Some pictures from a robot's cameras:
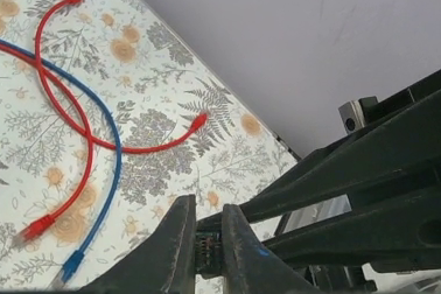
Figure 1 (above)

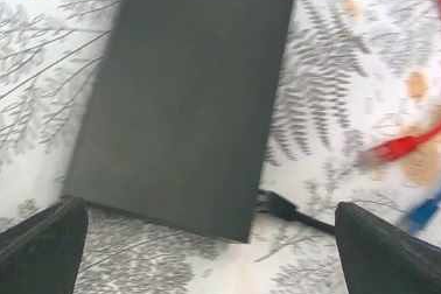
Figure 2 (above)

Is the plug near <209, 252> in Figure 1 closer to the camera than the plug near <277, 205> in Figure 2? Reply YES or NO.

YES

